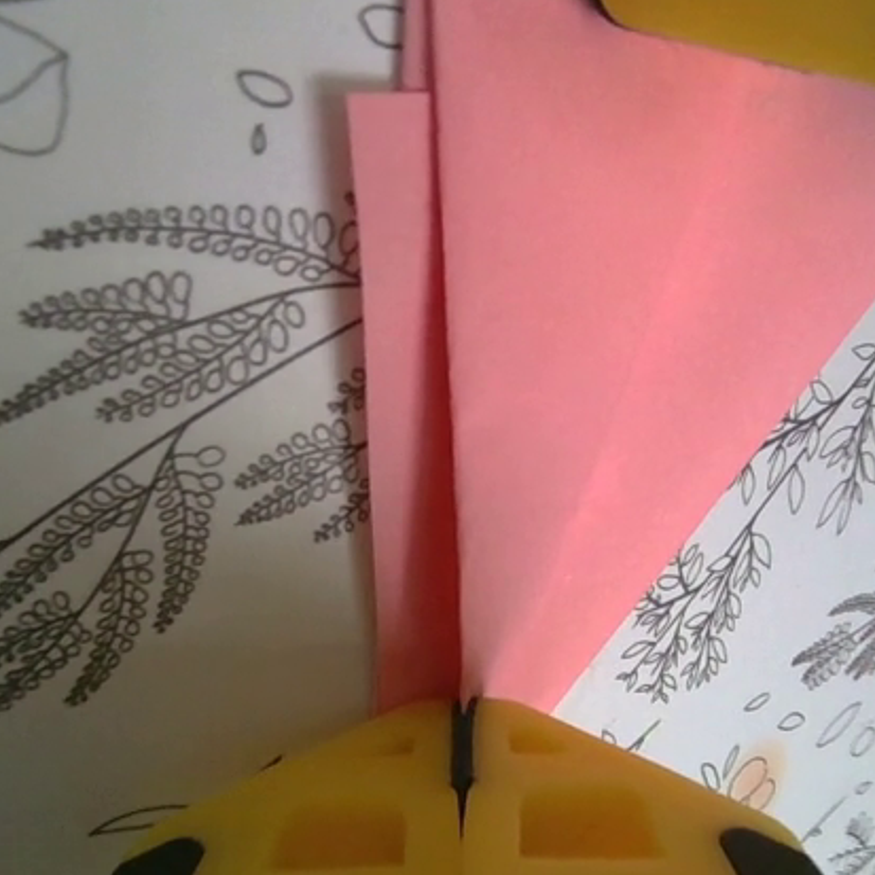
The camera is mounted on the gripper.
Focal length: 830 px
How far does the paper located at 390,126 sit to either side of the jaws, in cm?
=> 0.6 cm left, more or less.
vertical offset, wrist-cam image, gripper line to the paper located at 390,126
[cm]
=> Nudge it 6.5 cm up.
